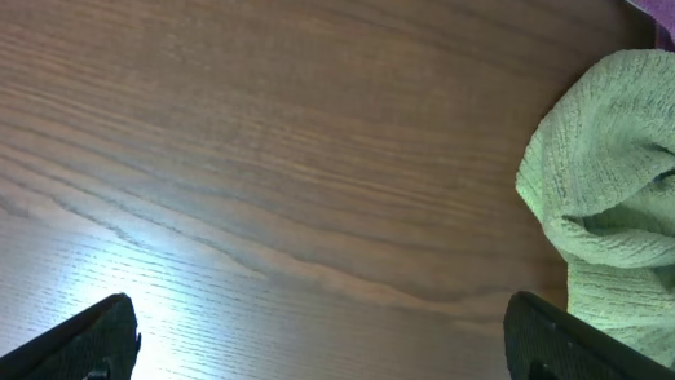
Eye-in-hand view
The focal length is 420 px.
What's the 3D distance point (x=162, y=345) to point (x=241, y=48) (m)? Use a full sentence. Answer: A string stretched from point (x=162, y=345) to point (x=241, y=48) would measure 0.226 m.
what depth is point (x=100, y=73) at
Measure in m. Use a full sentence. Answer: Relative to the camera, point (x=100, y=73) sits at a depth of 0.282 m.
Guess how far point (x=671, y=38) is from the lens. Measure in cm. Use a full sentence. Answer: Point (x=671, y=38) has a depth from the camera of 28.9 cm.
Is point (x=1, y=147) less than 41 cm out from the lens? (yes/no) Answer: yes
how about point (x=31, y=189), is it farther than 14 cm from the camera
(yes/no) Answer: yes
